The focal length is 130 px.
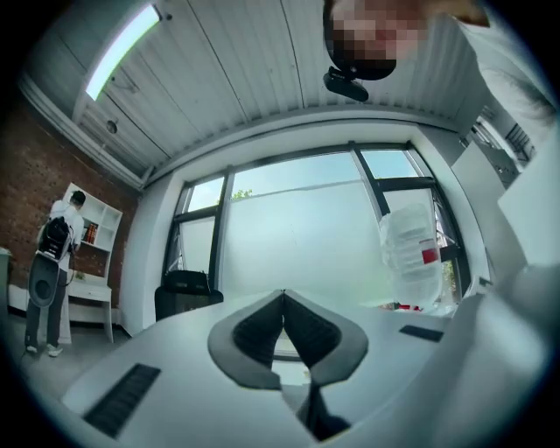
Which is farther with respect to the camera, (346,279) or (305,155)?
(305,155)

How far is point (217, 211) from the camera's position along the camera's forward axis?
1493 mm

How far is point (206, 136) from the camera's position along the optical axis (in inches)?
59.78

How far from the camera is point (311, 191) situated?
1.371m

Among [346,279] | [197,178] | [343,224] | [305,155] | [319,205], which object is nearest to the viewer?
[346,279]

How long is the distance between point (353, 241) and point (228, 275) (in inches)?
49.68

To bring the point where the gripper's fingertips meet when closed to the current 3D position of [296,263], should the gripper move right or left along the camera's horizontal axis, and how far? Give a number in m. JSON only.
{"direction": "right", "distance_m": 0.134}

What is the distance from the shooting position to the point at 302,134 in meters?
1.348

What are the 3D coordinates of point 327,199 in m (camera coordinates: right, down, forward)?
(0.484, -0.264, 1.291)

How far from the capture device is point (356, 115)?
1155 millimetres

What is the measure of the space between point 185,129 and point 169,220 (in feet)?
4.357

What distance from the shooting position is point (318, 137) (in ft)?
4.556

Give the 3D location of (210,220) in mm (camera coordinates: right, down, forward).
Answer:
(-923, -51, 1620)

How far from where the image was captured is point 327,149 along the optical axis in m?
1.494

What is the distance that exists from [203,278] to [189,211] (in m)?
1.448

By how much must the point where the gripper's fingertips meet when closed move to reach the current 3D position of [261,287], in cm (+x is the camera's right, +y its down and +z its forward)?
(-18.5, 52.7, 103.4)

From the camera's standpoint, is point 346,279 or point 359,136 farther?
point 359,136

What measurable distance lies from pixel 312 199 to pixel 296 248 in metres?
0.526

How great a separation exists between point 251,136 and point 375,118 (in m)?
1.568

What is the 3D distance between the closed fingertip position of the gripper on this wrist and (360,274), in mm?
1153

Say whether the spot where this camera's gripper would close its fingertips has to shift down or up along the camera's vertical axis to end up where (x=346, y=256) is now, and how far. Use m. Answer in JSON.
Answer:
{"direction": "down", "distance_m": 0.225}

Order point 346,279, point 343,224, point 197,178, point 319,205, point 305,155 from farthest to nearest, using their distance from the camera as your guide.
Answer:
point 197,178, point 305,155, point 319,205, point 343,224, point 346,279

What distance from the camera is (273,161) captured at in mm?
1638

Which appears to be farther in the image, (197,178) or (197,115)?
(197,178)

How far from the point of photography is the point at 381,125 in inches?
43.96

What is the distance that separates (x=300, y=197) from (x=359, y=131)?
1116 mm

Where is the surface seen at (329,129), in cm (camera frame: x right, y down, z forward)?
(56.7, -109.9, 127.9)
